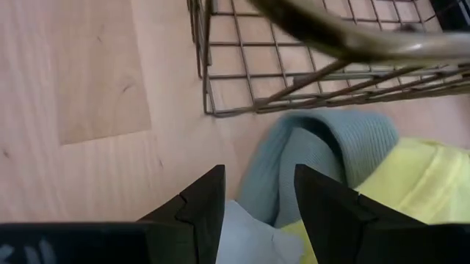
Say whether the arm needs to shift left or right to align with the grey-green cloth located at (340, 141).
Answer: Right.
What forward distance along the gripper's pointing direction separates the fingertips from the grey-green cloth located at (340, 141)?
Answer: 1.1in.
